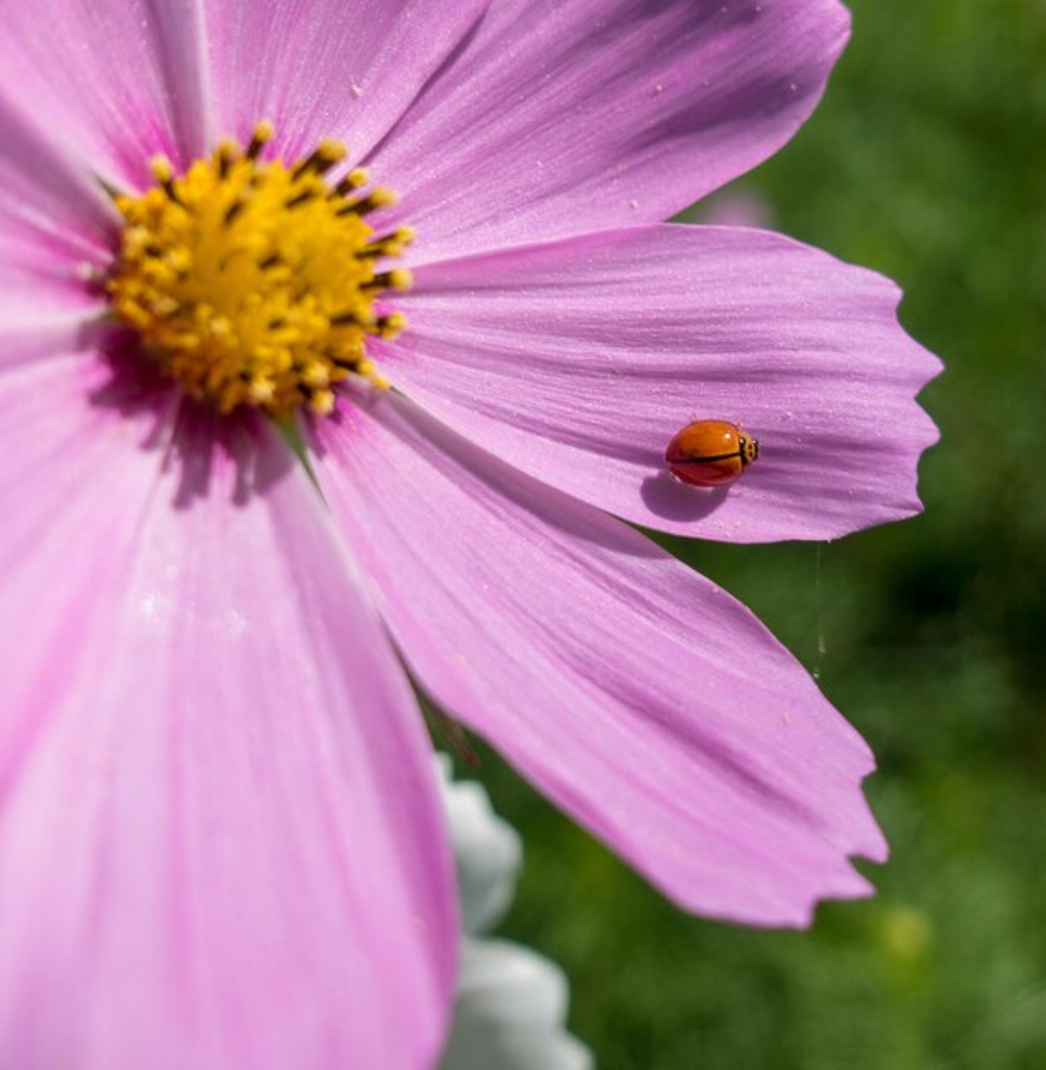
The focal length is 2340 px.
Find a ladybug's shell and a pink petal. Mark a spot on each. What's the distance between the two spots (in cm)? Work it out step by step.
Ladybug's shell: at (706, 453), depth ~ 12.2 cm
Pink petal: at (602, 670), depth ~ 11.9 cm
Difference across the image ~ 1.2 cm
Depth difference = 12.2 - 11.9 = 0.3 cm
Total distance = sqrt(difference across the image**2 + depth difference**2) = sqrt(1.2**2 + 0.3**2) = 1.2 cm
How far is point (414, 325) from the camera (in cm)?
13.0
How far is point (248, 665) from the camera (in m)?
0.109
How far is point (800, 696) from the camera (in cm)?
12.0
